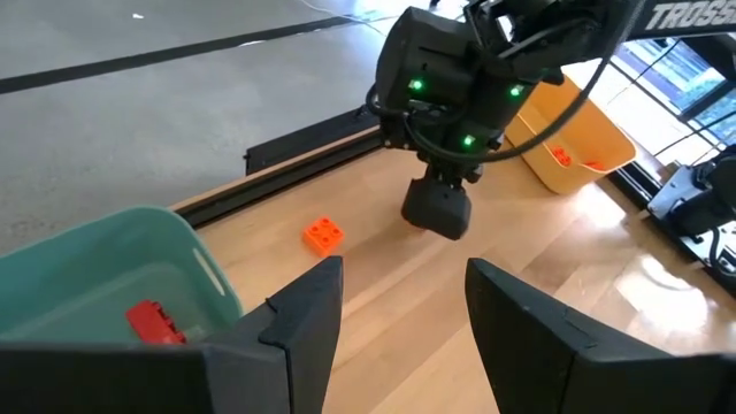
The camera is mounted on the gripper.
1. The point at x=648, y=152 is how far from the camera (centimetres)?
Approximately 73.9 centimetres.
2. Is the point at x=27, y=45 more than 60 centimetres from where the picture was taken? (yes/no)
Yes.
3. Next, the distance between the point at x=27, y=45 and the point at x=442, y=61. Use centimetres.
Approximately 195.1 centimetres.
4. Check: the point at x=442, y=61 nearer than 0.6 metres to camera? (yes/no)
Yes.
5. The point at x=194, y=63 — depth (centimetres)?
Approximately 170.5 centimetres.
